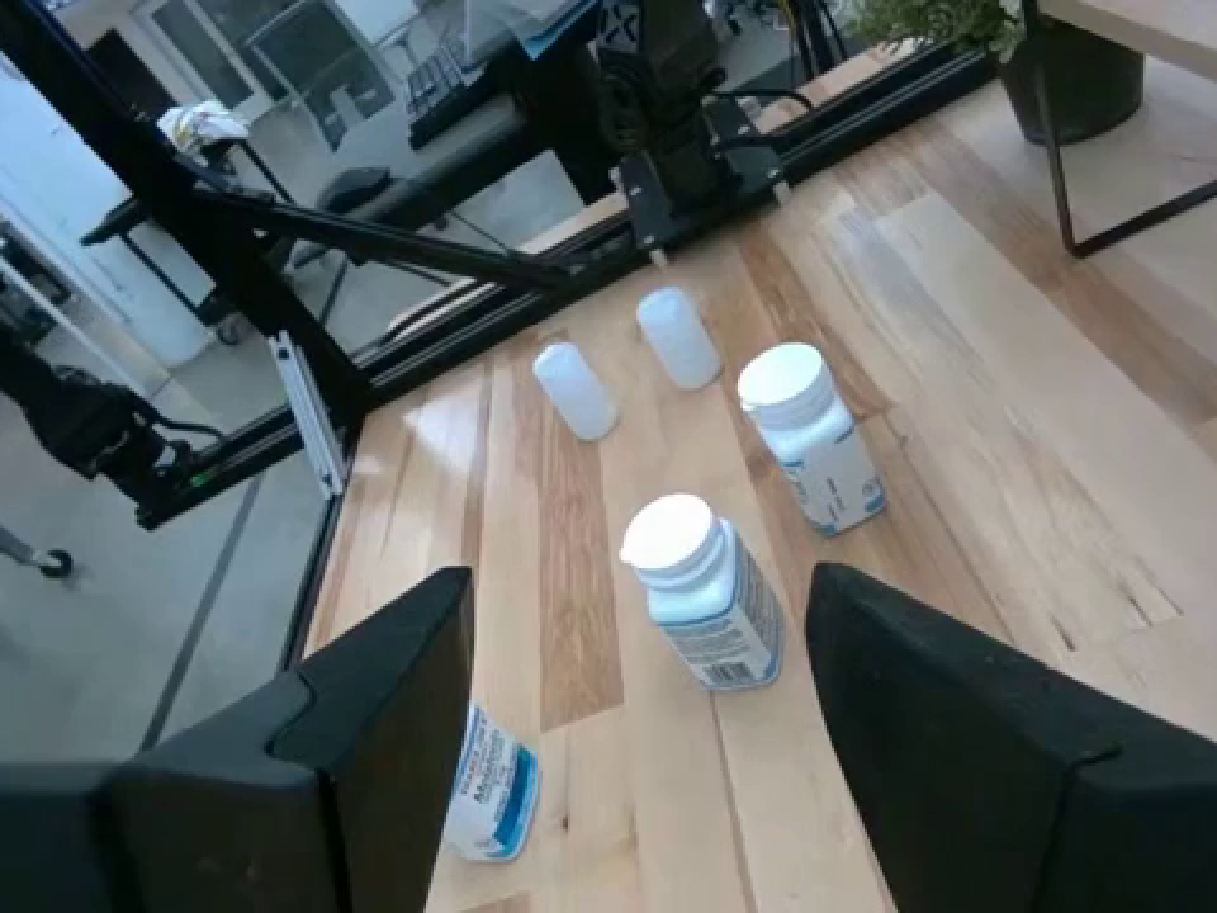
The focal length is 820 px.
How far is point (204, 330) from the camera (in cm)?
421.8
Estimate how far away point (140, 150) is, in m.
0.62
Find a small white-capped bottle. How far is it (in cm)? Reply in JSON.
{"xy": [713, 604], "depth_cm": 32.9}
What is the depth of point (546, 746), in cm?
40.0
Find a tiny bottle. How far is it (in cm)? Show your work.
Location: (668, 315)
Endpoints: (654, 290), (701, 383)
Size in the image = √((701 − 654)² + (383 − 290)²) = 104 px
Real size ≈ 6.7 cm
Distance from the camera = focal length × real size ÷ size in the image = 820 × 6.7 ÷ 104 = 52.8 cm
